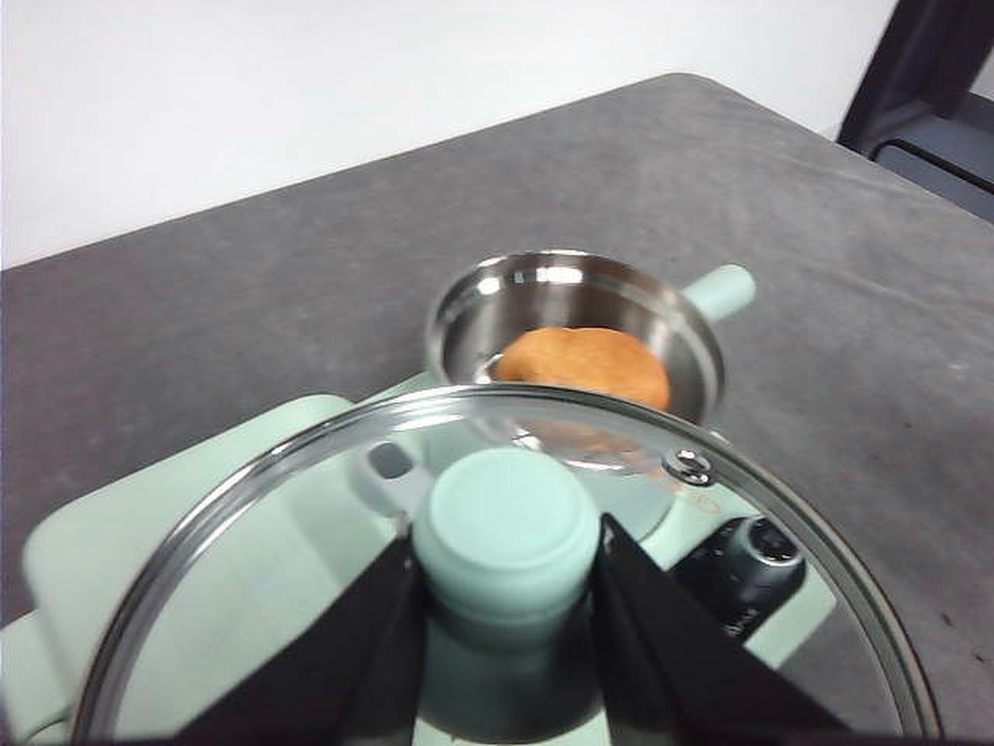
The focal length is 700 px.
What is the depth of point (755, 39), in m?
1.065
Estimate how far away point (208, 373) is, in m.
0.505
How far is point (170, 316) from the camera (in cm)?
54.2
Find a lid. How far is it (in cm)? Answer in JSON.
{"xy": [412, 571], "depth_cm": 10.1}
